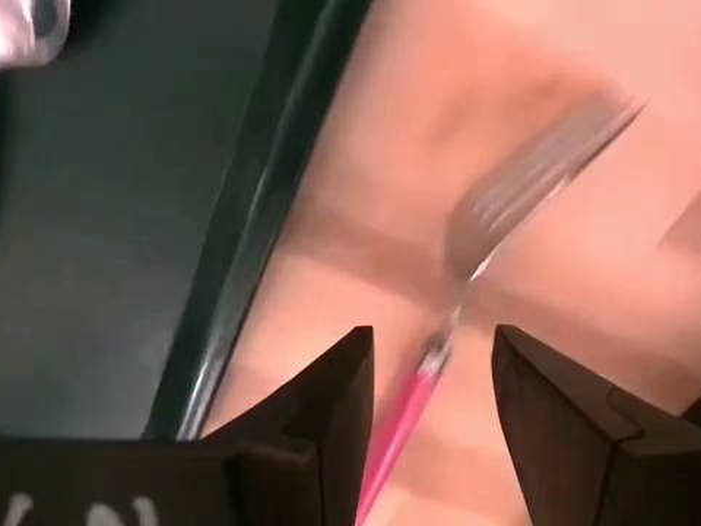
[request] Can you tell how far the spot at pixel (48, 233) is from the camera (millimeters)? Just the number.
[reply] 168
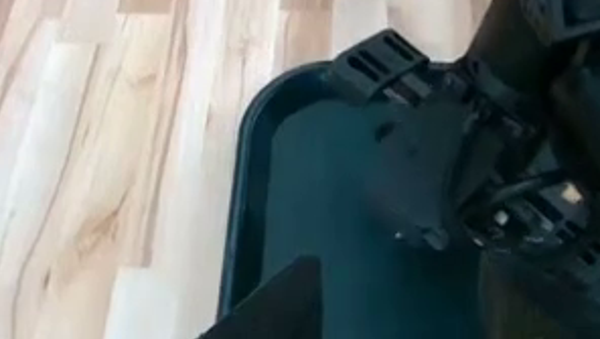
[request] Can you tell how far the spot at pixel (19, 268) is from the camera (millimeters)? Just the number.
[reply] 444
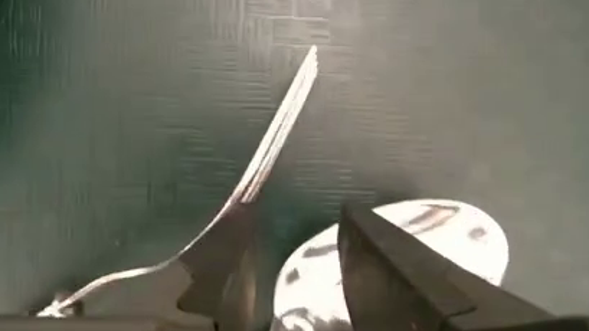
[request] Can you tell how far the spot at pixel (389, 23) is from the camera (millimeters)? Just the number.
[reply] 133
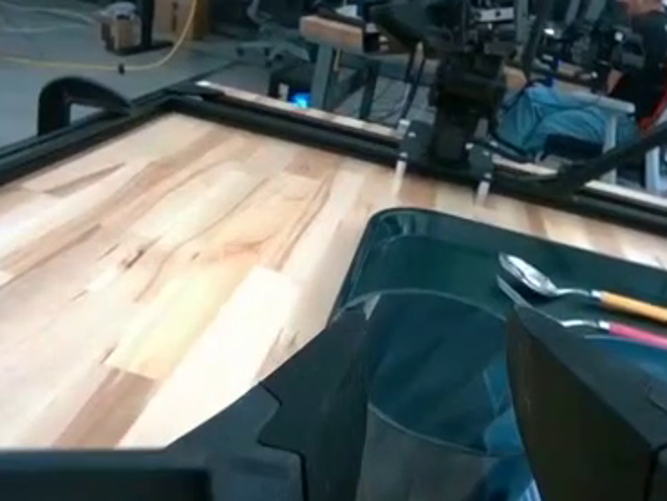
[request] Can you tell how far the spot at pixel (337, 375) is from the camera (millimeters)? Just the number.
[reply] 77
